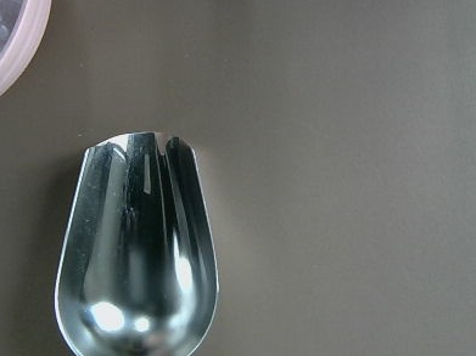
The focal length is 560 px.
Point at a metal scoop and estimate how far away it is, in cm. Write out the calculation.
Pixel: (136, 280)
Endpoints: (58, 270), (216, 299)
Size in the image = √((216 - 58)² + (299 - 270)²) = 161 px
Physical size ≈ 9.8 cm
Distance = focal length · physical size / size in the image = 560 · 9.8 / 161 = 34.1 cm
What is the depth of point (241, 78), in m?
0.37
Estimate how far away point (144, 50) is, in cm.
38.0
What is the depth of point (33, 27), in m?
0.31
